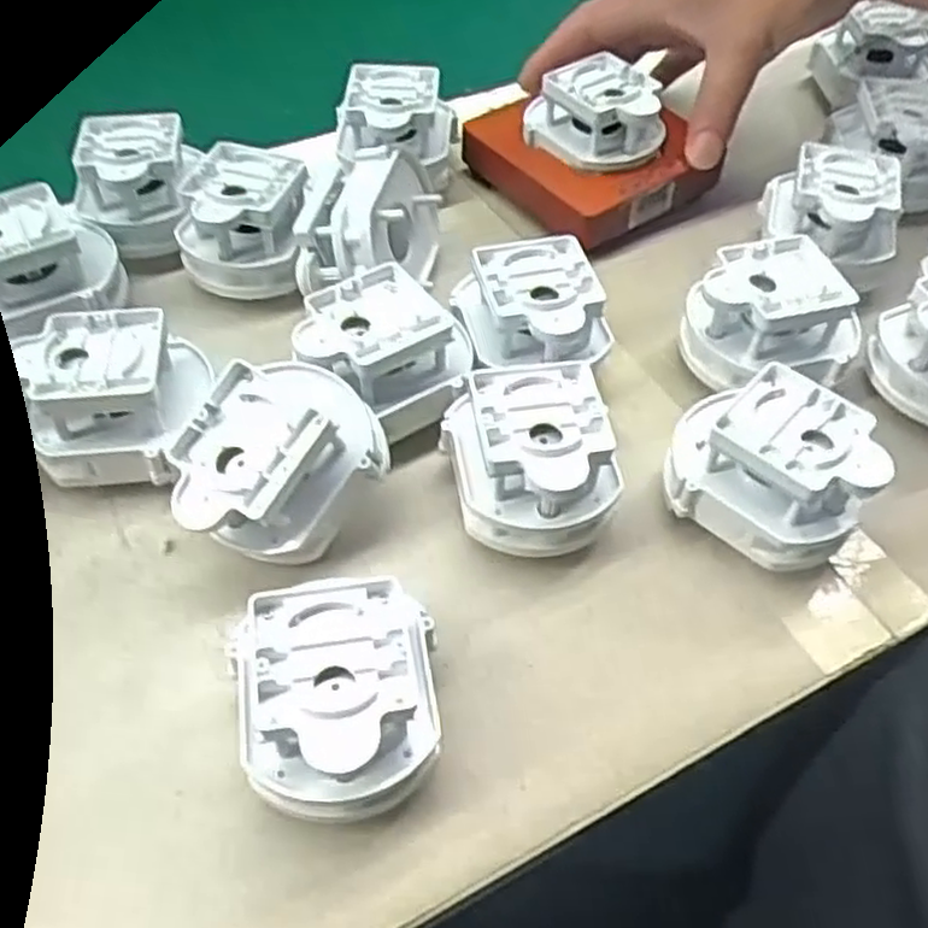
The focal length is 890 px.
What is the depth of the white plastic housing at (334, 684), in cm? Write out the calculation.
Edge pixels: (339, 577), (339, 821)
True size: about 7.2 cm
Apparent size = 821 - 577 = 244 px
Depth = focal length * true size / apparent size = 890 * 7.2 / 244 = 26.3 cm
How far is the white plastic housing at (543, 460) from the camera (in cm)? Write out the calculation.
Edge pixels: (532, 364), (532, 557)
True size: about 7.0 cm
Apparent size = 557 - 364 = 193 px
Depth = focal length * true size / apparent size = 890 * 7.0 / 193 = 32.3 cm
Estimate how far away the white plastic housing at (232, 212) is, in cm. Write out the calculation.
Edge pixels: (241, 144), (241, 301)
True size: about 7.0 cm
Apparent size = 301 - 144 = 157 px
Depth = focal length * true size / apparent size = 890 * 7.0 / 157 = 39.7 cm
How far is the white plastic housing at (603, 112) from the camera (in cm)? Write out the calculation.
Edge pixels: (522, 126), (666, 126)
True size: about 7.0 cm
Apparent size = 666 - 522 = 144 px
Depth = focal length * true size / apparent size = 890 * 7.0 / 144 = 43.3 cm
